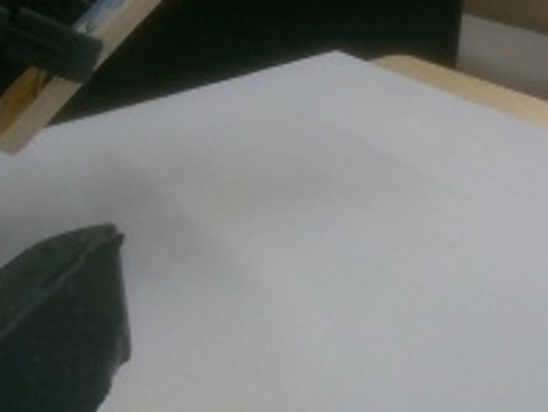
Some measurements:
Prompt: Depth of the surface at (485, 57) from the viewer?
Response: 2578 mm

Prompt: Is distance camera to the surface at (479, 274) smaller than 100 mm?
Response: no

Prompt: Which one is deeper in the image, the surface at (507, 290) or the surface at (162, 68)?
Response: the surface at (162, 68)

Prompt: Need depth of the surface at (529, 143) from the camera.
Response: 463 mm

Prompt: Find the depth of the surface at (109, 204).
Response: 432 mm

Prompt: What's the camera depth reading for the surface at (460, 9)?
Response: 1461 mm

